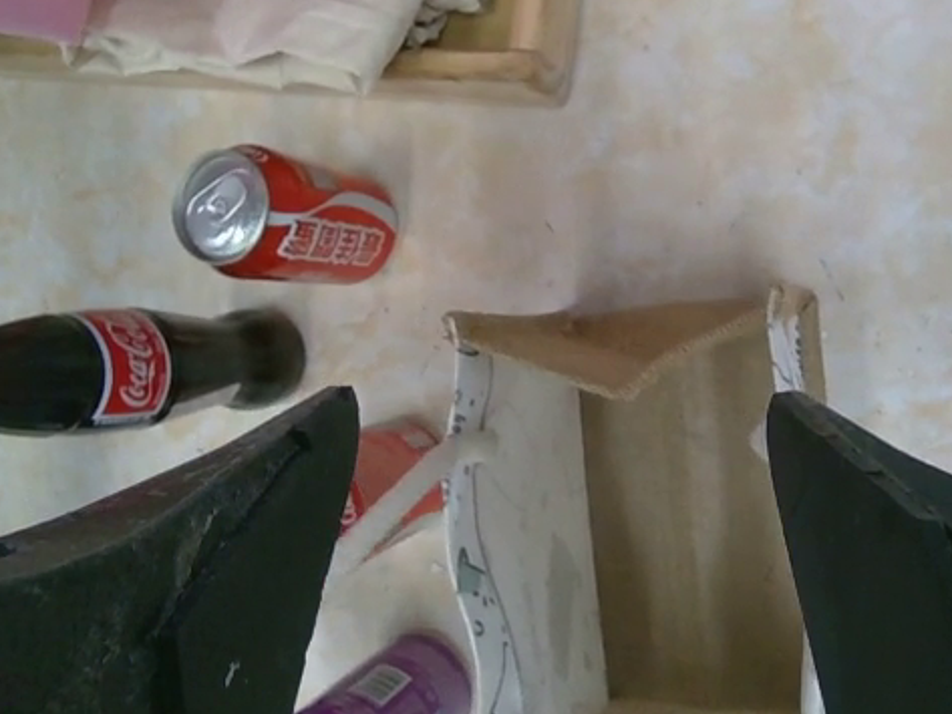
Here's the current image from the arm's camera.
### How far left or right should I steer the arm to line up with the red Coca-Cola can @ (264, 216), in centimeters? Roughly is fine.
14 to the left

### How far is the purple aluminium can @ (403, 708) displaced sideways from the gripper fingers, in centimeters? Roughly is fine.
8 to the left

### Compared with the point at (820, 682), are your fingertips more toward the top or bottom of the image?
top

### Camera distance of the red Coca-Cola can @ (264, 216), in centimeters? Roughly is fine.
36

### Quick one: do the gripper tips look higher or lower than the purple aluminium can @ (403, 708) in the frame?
higher

